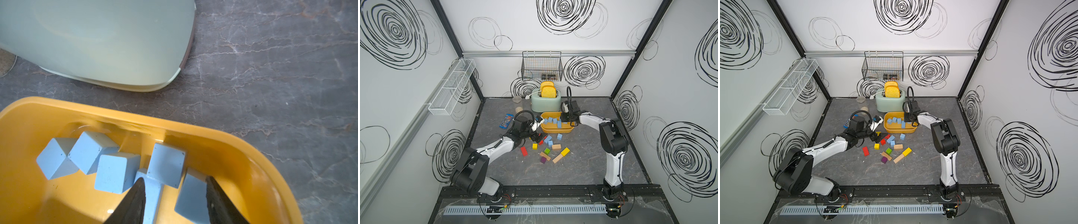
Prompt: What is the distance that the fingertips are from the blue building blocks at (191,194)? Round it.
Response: About 2 centimetres

